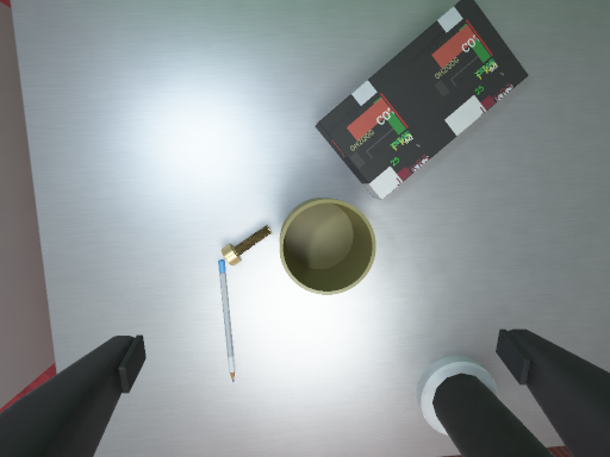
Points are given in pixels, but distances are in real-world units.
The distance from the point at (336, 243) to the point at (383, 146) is 0.115 meters.
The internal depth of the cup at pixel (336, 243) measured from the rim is 0.081 meters.
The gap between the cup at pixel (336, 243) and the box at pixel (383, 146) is 0.029 meters.
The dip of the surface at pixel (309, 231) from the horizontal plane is 0 degrees.
